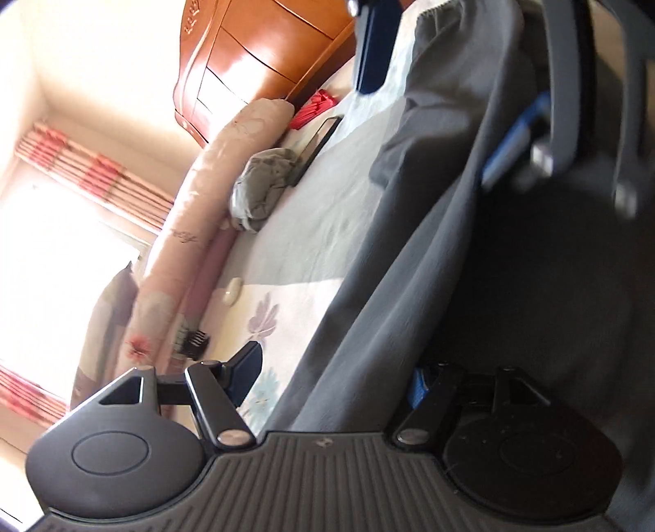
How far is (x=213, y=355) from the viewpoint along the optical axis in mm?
537

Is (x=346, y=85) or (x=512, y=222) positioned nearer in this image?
(x=512, y=222)

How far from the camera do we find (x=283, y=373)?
287mm

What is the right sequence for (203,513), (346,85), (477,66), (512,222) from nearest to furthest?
(203,513) → (512,222) → (477,66) → (346,85)

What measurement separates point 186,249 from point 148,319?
0.213 meters

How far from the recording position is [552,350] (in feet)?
0.291

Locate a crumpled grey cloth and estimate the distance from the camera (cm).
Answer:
(262, 188), 58.5 cm

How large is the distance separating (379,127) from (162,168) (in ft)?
8.159

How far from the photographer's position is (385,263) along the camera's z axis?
173mm

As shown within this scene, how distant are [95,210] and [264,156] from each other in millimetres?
2233

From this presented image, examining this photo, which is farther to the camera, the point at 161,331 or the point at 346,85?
the point at 161,331

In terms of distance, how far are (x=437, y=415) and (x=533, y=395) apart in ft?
0.117

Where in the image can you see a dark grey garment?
(429, 253)

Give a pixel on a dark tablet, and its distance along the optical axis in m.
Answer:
[317, 147], 0.522 m

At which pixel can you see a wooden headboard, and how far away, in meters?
[254, 61], 0.894 meters

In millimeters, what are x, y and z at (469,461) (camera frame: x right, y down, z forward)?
(29, 38, 49)

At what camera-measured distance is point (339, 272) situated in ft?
0.900

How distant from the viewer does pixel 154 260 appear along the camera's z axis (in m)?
0.751

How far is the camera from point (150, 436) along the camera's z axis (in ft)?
0.180

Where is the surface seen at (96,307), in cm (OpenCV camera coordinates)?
(-68.1, 9.3, 72.4)

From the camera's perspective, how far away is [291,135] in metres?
0.838
